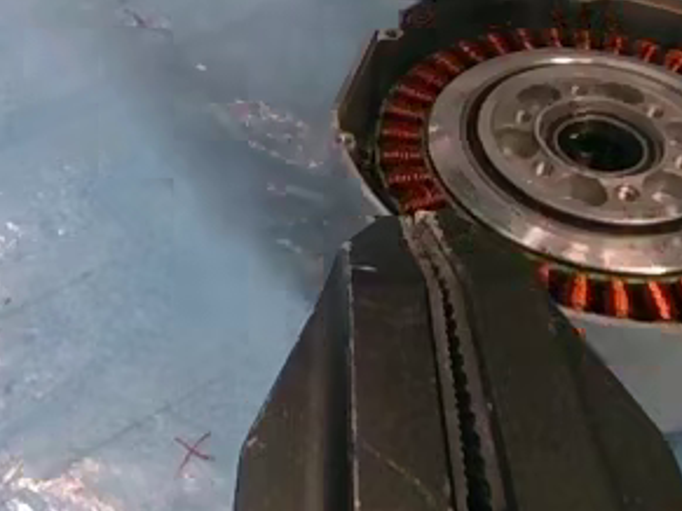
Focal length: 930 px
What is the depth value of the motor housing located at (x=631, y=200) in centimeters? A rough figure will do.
16
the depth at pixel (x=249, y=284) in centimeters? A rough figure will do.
18
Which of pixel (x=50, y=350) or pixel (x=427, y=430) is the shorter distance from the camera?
pixel (x=427, y=430)
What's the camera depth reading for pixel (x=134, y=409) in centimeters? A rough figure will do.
16
